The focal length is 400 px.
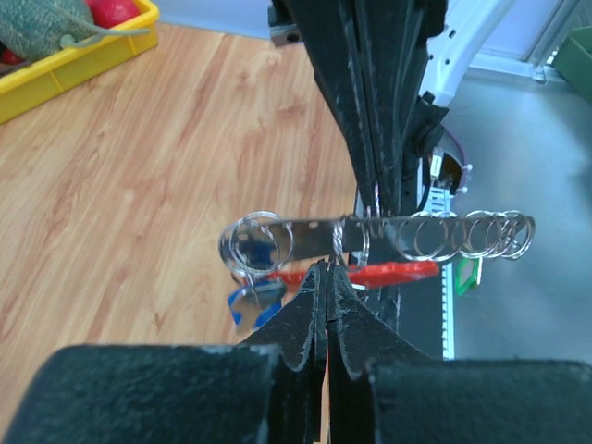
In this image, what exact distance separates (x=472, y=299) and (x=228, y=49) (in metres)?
0.55

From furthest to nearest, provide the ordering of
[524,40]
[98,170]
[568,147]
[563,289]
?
1. [524,40]
2. [568,147]
3. [98,170]
4. [563,289]

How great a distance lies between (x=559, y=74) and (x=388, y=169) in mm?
742

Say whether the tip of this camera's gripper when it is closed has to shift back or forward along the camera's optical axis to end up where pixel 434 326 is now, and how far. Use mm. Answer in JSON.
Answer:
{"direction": "forward", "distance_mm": 305}

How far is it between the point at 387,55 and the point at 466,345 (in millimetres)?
409

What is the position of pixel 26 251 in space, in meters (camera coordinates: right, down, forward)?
(-0.318, 0.035, 0.498)

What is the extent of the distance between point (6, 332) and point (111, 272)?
116mm

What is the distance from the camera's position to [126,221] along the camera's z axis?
1.708 feet

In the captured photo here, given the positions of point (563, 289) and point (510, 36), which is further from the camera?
point (510, 36)

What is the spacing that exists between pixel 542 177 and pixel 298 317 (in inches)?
24.01

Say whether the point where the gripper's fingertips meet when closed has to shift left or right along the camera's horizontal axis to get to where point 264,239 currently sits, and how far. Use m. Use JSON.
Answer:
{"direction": "left", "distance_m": 0.023}

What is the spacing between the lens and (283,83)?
653 mm

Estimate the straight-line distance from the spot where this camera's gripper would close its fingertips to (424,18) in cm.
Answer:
10.9

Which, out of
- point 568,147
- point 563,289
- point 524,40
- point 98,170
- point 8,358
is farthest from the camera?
point 524,40

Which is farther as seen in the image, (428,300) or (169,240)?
(169,240)

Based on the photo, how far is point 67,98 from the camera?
62.2cm

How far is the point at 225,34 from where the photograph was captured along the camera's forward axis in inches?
27.96

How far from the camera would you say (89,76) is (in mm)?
636

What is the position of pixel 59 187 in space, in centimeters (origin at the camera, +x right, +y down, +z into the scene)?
(-30.5, -4.5, 54.4)

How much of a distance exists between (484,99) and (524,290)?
1.123ft

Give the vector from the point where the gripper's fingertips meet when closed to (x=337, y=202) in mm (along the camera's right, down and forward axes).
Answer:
(45, -46, 393)

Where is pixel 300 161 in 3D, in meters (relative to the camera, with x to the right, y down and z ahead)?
(0.007, -0.086, 0.575)

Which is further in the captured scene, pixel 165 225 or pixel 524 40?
pixel 524 40

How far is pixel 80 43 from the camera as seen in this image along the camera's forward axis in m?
0.59

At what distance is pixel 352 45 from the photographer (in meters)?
0.13

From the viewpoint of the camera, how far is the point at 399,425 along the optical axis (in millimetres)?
29

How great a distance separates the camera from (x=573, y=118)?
63.1 cm
